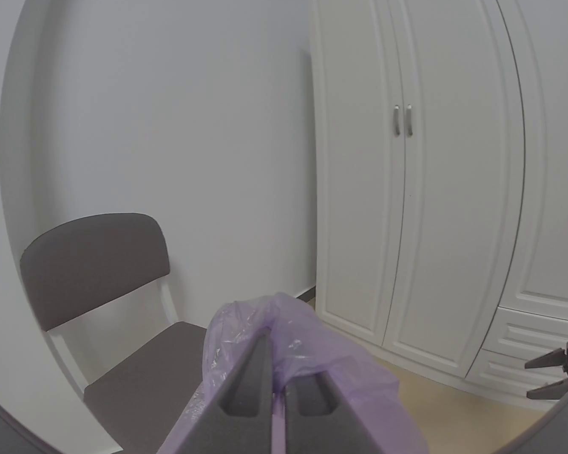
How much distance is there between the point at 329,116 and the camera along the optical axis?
0.883 metres

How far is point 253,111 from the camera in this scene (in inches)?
37.22

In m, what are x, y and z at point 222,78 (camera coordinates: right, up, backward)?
(-0.259, 0.630, -0.798)

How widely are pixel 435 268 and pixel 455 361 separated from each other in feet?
1.402

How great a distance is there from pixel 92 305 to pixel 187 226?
18.61 inches

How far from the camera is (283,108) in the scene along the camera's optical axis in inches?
42.30

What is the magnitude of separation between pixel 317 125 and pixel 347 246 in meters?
0.560

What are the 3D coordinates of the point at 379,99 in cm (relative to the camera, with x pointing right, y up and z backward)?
(36.2, 47.3, -71.2)

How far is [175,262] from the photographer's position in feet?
2.612

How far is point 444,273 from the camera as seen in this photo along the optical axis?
27.13 inches

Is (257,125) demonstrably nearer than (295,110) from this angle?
Yes

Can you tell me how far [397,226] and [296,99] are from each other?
87.2cm

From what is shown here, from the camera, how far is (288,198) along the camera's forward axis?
1.203 metres

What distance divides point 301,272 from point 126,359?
1080 mm

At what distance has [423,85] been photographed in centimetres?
59.0

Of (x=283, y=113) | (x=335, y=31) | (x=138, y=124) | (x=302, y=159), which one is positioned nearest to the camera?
(x=138, y=124)

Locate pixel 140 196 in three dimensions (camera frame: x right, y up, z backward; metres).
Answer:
(-0.495, 0.101, -0.666)

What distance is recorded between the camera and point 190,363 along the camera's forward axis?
0.465m

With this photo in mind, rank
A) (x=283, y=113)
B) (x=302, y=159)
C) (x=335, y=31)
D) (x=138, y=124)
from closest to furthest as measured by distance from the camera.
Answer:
(x=138, y=124) → (x=335, y=31) → (x=283, y=113) → (x=302, y=159)

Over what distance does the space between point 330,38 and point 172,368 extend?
130.3cm

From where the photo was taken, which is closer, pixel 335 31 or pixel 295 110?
pixel 335 31

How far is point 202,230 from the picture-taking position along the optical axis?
86.3 centimetres

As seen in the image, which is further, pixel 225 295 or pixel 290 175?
pixel 290 175
